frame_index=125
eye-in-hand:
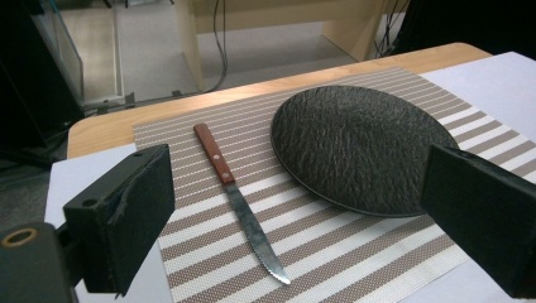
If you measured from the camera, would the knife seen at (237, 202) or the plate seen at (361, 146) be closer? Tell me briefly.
The knife is closer to the camera.
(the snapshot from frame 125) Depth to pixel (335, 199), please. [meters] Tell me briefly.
Approximately 0.244 m.
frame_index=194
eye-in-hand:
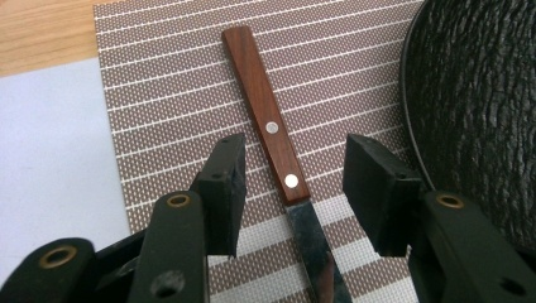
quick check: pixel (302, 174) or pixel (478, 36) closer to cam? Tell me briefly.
Looks like pixel (302, 174).
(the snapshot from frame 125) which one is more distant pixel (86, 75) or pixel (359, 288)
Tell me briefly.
Pixel (86, 75) is more distant.
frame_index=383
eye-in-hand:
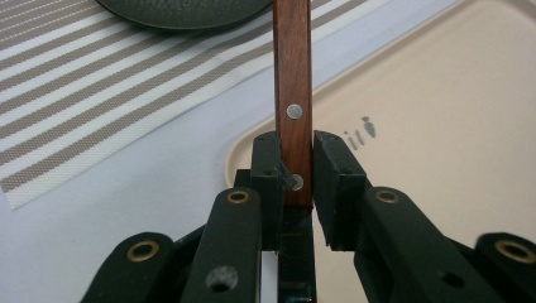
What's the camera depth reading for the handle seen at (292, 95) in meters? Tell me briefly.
The camera is 0.100 m from the handle seen at (292, 95).
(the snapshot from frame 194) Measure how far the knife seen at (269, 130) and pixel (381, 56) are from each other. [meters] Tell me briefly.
approx 0.085 m
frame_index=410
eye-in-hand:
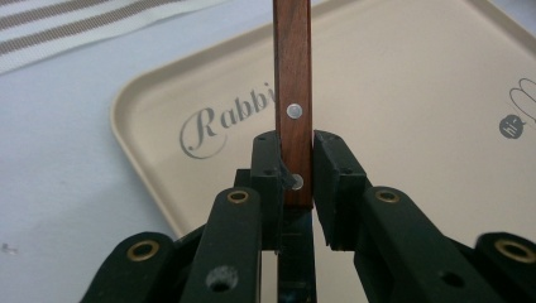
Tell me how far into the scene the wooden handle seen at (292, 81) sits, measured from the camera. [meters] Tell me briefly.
The camera is 0.100 m from the wooden handle seen at (292, 81).
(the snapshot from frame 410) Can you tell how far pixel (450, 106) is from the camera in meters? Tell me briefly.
Its depth is about 0.232 m.
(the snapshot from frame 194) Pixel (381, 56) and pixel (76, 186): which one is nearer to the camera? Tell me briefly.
pixel (76, 186)
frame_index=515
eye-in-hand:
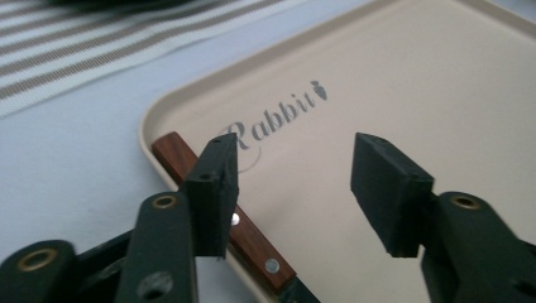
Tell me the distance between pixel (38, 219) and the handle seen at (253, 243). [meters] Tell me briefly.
Looks like 0.104 m.
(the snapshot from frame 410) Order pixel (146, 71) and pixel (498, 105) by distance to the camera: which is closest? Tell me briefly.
Pixel (146, 71).
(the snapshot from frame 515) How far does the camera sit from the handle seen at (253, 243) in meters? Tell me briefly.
About 0.124 m.
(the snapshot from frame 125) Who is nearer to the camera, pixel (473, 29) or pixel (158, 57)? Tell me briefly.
Closer: pixel (473, 29)
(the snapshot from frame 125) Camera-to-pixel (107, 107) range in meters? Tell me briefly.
Looks like 1.462 m.
